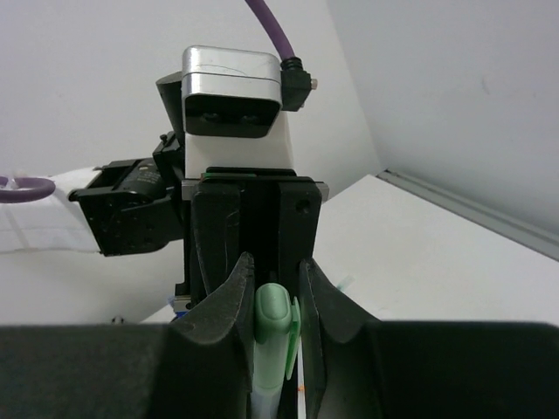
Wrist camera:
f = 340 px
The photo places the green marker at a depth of 121 mm.
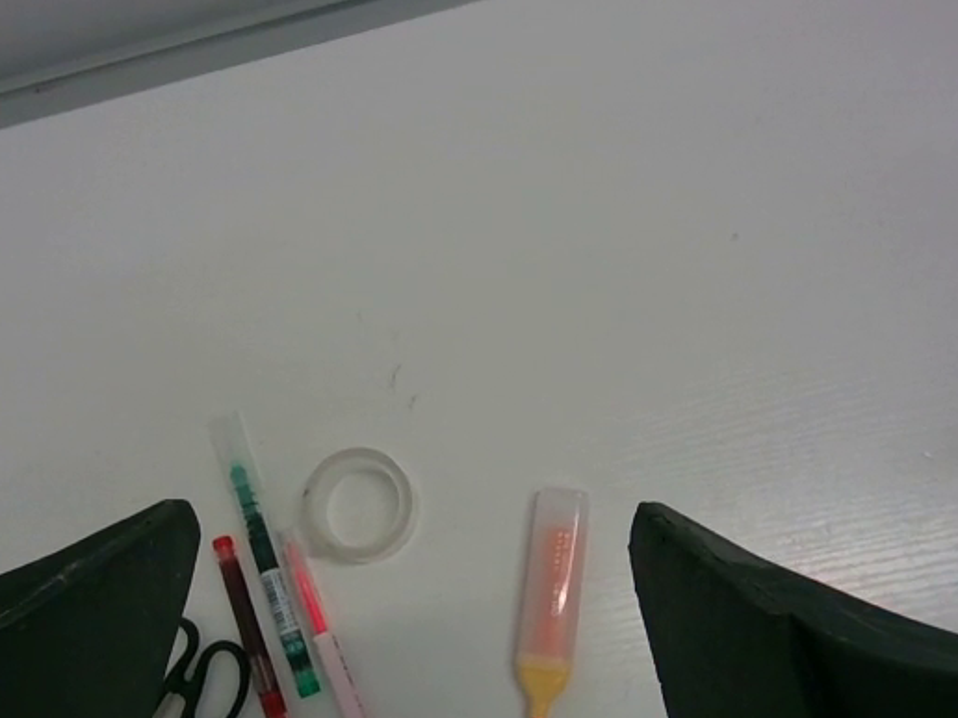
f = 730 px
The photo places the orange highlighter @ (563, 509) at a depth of 321 mm.
